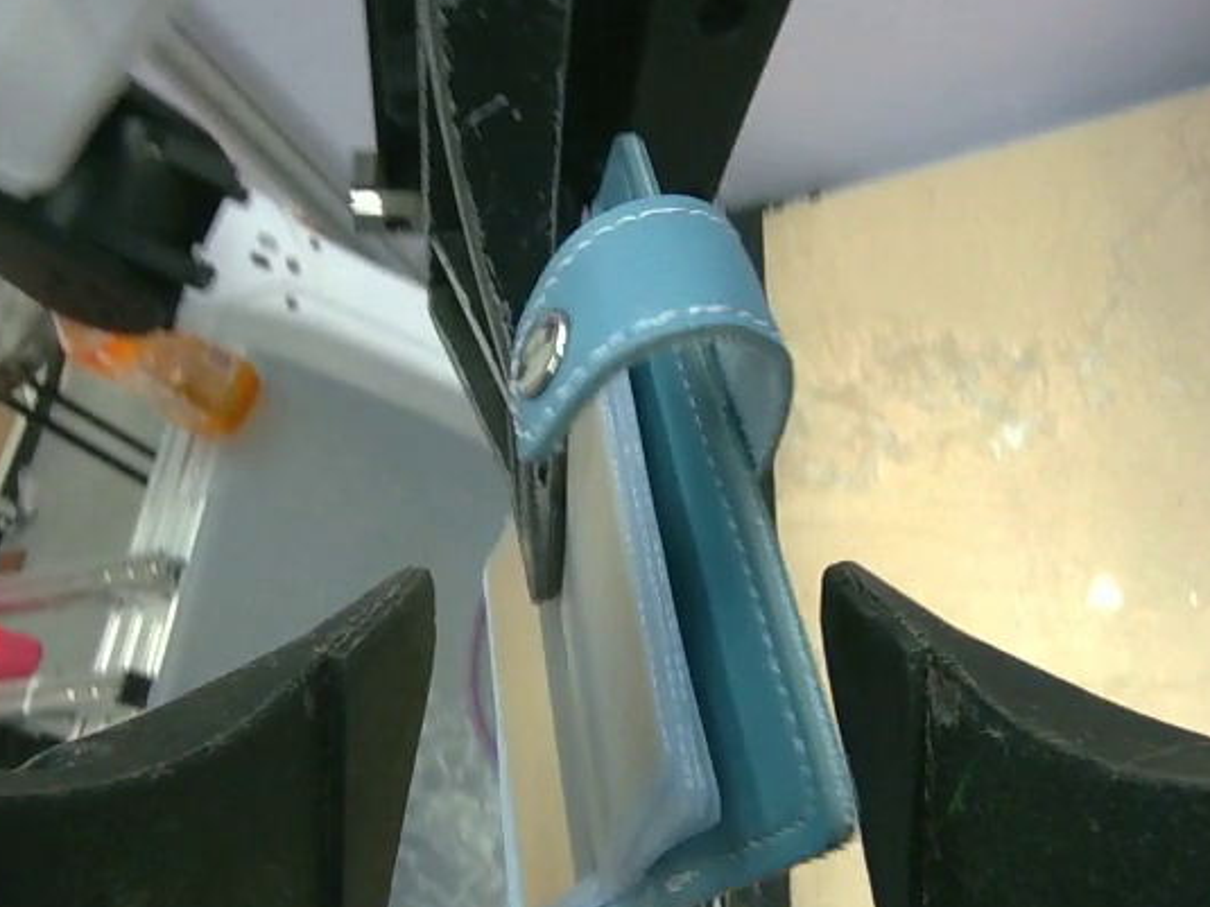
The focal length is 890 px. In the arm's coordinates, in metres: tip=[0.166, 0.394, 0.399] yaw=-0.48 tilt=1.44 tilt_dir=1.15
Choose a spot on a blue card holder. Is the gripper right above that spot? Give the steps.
Blue card holder: at (650, 299)
Going straight down, the gripper lands at: (625, 576)
Offset right in the image ≈ 0.029 m
Offset up in the image ≈ 0.006 m
Image right, in the arm's axes = (cos(yaw), sin(yaw)) = (cos(-0.48), sin(-0.48)) = (0.887, -0.462)
Image up, in the arm's axes = (-sin(yaw), cos(yaw)) = (0.462, 0.887)
Move = offset right * image right + offset up * image up = 0.029 * (0.887, -0.462) + 0.006 * (0.462, 0.887) = (0.028, -0.008) m
Target = tip + move = (0.166, 0.394) + (0.028, -0.008) = (0.194, 0.386) m
Length of the move = sqrt(0.028^2 + (-0.008)^2) = 0.029 m
Lined up (within 0.02 m)? 0.029 >= 0.02, so no
